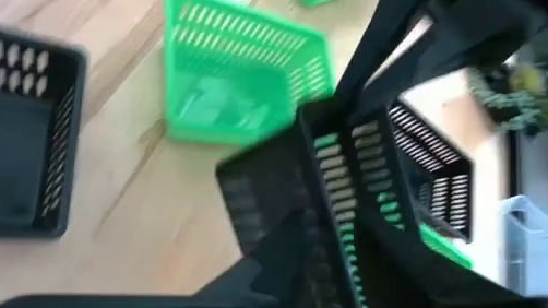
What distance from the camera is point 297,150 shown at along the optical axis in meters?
0.121

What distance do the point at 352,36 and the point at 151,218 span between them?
1.111 ft

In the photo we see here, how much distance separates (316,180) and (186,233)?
17.8 cm

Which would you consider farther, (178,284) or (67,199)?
(178,284)

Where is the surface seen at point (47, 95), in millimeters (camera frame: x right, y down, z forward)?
(-148, -38, 239)

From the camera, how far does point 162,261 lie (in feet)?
0.829

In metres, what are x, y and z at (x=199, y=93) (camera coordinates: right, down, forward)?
(-0.064, -0.052, 0.311)

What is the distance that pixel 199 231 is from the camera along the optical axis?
0.897 feet

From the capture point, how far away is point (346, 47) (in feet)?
1.453

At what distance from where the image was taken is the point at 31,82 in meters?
0.229

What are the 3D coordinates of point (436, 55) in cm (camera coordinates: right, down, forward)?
(6.9, -4.2, 14.7)

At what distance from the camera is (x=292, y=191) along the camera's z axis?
0.402ft

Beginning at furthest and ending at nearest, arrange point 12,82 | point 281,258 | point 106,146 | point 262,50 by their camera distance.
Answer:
point 262,50
point 106,146
point 12,82
point 281,258

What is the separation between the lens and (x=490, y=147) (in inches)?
22.22

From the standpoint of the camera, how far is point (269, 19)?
0.998ft

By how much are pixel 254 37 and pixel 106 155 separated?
15.9cm

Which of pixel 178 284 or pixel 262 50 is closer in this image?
pixel 178 284

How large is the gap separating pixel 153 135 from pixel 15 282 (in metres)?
0.125

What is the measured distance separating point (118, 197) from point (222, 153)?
89 millimetres

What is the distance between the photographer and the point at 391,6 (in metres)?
0.152

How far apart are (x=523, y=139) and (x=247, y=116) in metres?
0.530

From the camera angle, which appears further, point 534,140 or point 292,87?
point 534,140

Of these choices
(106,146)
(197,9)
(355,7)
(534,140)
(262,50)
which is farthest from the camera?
(534,140)
